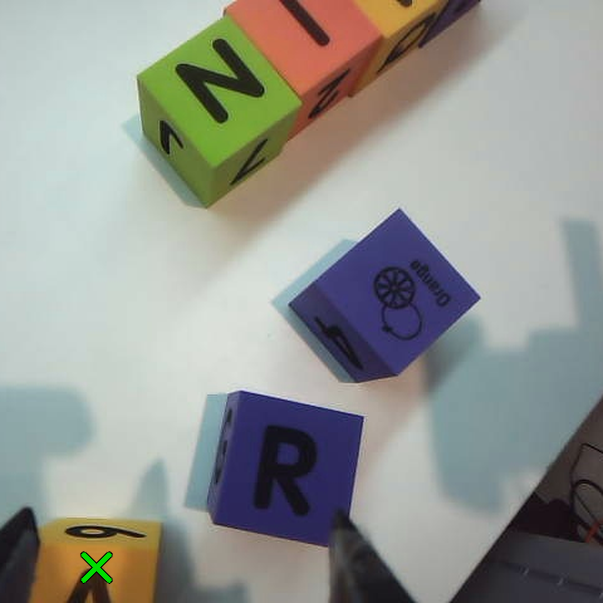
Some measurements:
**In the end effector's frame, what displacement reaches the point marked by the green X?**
The point marked by the green X is 1.6 inches left, 4.0 inches down and 2.6 inches forward.

